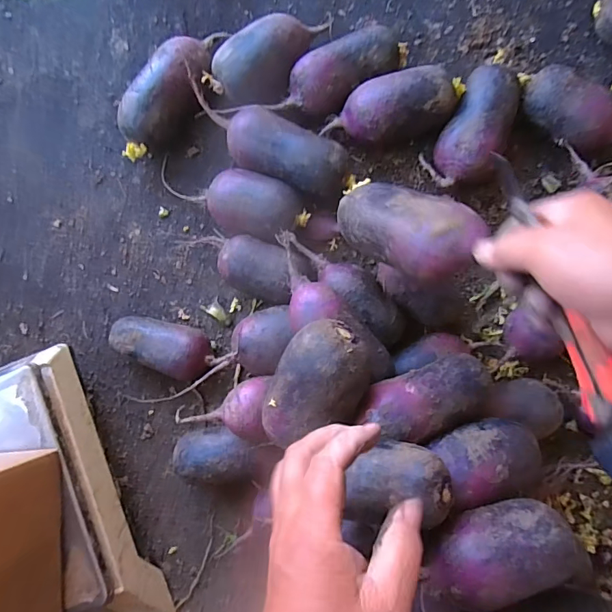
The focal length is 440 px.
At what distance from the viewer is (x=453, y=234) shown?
31.4 cm

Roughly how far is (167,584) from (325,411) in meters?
0.316

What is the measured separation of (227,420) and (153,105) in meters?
0.350

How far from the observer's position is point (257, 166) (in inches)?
18.96

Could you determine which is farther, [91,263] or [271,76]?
[91,263]

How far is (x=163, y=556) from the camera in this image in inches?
19.70

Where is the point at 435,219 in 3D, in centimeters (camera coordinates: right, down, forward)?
(9.4, -6.3, 32.2)

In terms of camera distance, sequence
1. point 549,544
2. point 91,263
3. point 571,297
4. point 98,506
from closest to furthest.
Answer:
1. point 571,297
2. point 549,544
3. point 98,506
4. point 91,263

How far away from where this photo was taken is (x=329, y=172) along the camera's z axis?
1.532 feet

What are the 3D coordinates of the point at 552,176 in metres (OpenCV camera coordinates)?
(0.278, -0.147, 0.498)

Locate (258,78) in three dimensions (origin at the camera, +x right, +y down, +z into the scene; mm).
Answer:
(-53, -250, 486)

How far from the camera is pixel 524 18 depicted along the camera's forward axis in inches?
20.52

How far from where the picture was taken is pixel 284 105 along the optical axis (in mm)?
506

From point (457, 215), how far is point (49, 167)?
19.84 inches

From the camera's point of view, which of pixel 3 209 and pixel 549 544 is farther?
pixel 3 209

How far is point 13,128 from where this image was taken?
56.7 centimetres

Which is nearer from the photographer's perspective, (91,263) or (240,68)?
(240,68)

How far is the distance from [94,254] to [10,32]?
313mm

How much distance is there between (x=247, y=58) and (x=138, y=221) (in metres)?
0.225

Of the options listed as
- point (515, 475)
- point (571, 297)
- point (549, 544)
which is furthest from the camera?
point (515, 475)

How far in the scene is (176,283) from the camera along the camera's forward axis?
1.735 feet

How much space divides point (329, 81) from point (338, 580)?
459 mm

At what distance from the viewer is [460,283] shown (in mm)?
501
